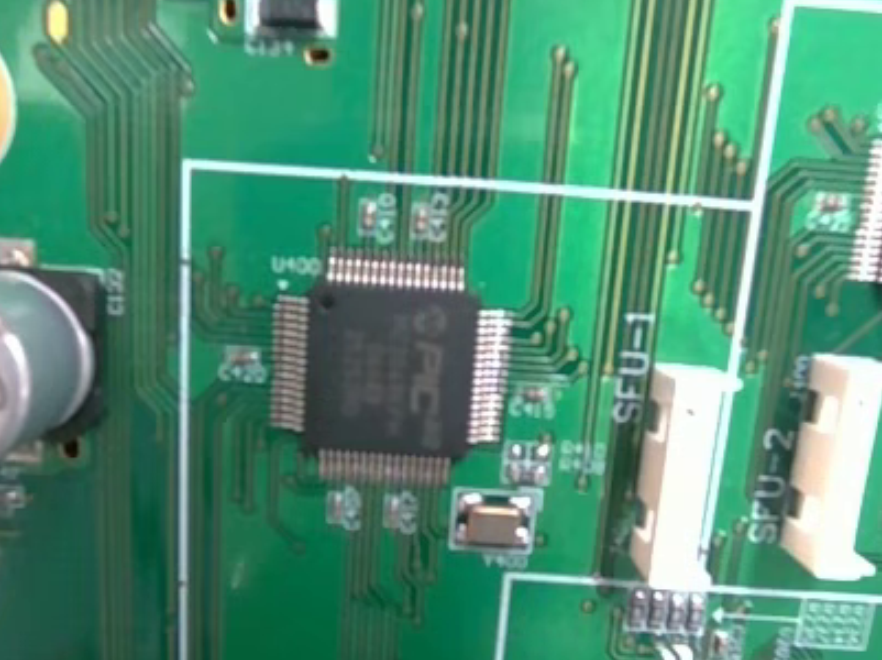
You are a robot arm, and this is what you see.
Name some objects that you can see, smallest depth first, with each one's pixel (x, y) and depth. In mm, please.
white plastic connector: [680, 436]; 49 mm
black square microchip: [390, 370]; 51 mm

